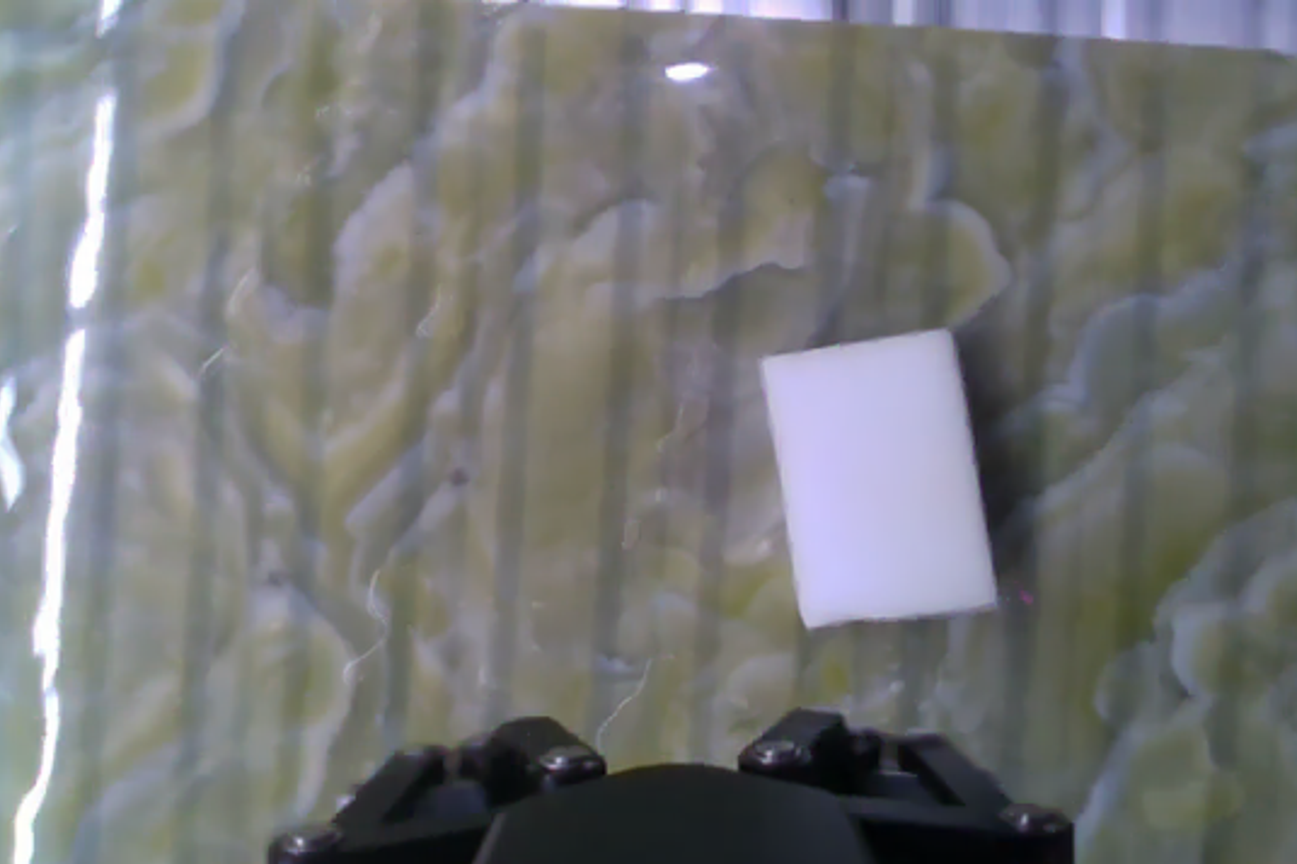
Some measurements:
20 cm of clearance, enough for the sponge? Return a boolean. true
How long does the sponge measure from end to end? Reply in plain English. 9.6 cm end to end.
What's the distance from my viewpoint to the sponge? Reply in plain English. Roughly 38.0 cm.
